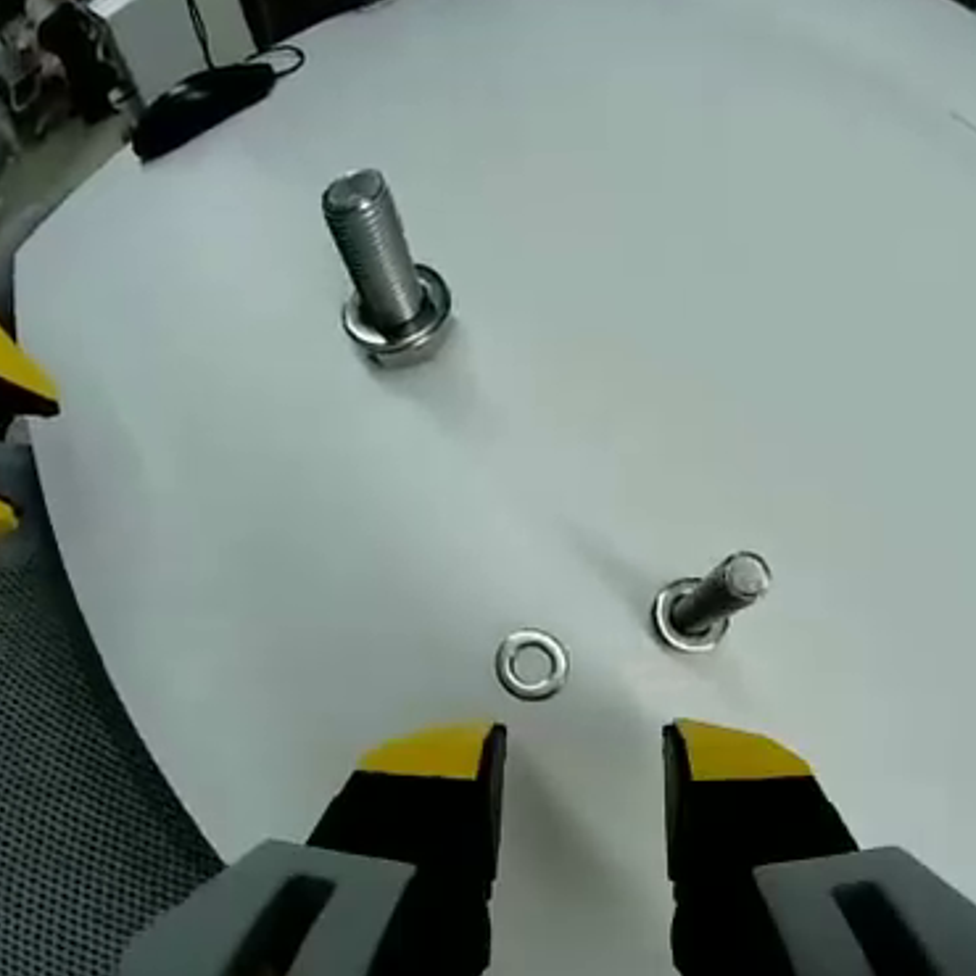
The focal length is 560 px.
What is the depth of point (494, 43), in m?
0.280
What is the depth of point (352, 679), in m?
0.145
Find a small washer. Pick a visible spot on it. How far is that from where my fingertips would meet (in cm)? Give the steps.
Where the fingertips would meet: at (604, 710), depth ≈ 12.8 cm
Small washer: at (528, 642), depth ≈ 14.8 cm
Ahead = object depth - fingertip depth = 14.8 - 12.8 = 2.0 cm
Right of the fingertips ≈ -1.9 cm
Down from the fingertips ≈ -1.2 cm
Distance = √(ahead² + right² + down²) = √(2.0² + (-1.9)² + (-1.2)²) = 3.0 cm
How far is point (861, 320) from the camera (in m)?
0.188
